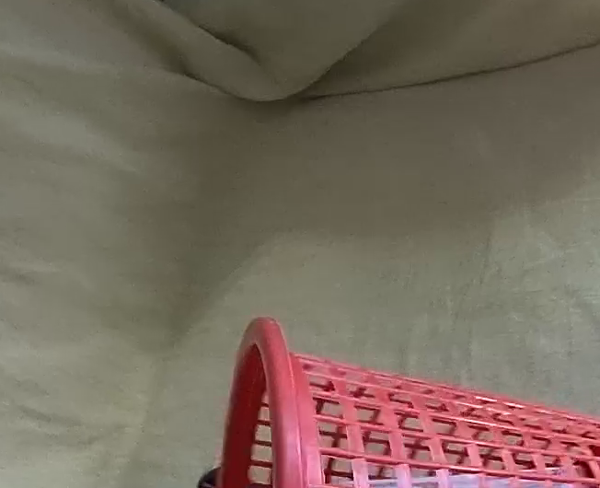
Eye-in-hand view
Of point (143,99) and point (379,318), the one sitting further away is point (143,99).
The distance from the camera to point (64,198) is 0.585m.
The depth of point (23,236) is 0.552m.
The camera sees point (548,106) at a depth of 0.547m.
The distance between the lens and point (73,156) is 0.595m.
